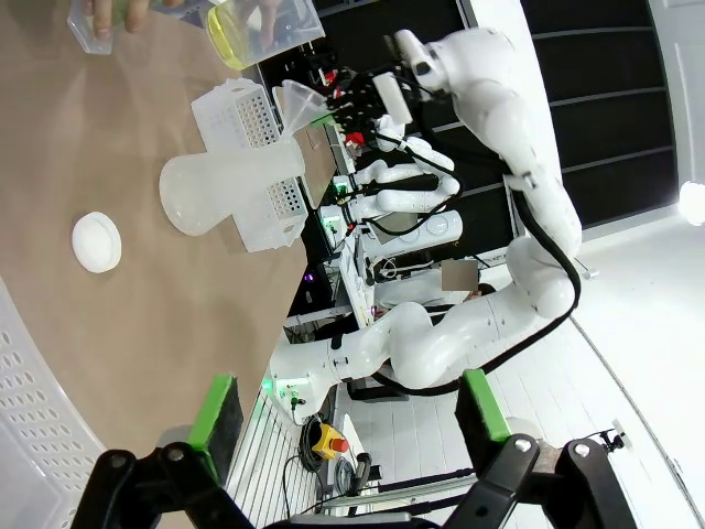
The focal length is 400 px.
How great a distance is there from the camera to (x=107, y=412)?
267 millimetres

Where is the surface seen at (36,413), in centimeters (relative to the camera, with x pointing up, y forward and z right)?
(-8.0, 16.4, -17.7)

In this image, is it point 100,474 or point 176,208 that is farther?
point 176,208

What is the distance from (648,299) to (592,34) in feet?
9.433

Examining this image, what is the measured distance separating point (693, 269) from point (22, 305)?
183.34 inches

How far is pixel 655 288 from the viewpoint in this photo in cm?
306.9

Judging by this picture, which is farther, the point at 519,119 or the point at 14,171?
the point at 519,119

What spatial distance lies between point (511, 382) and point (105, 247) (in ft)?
10.589

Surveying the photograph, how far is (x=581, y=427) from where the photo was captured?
230.3 centimetres

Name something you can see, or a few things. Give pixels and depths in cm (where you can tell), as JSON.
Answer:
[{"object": "liquid", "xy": [229, 32]}, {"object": "frosted conical flask", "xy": [227, 191], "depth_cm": 43.3}, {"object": "round white cap", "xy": [98, 243], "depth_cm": 30.0}]

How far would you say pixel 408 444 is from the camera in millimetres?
2863

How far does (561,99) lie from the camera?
364.8 centimetres

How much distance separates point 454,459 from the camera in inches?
102.29

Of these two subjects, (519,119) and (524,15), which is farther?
(524,15)

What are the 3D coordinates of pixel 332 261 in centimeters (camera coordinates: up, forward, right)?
(5.2, 206.6, -9.8)

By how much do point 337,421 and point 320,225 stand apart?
37.39 inches

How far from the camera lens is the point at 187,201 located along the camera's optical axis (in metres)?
0.431

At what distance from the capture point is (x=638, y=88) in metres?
3.447
